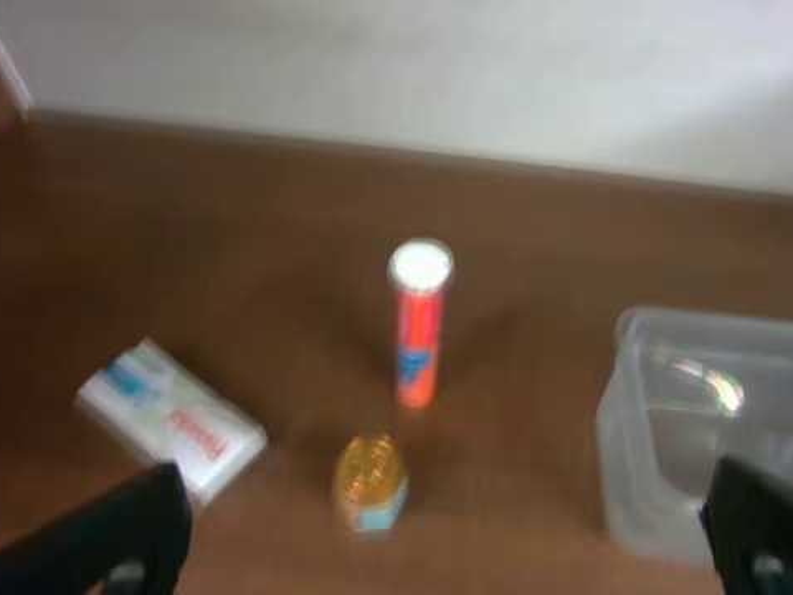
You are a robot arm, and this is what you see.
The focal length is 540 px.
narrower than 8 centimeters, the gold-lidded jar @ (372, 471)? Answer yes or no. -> yes
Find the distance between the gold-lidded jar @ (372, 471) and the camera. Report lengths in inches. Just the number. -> 12.2
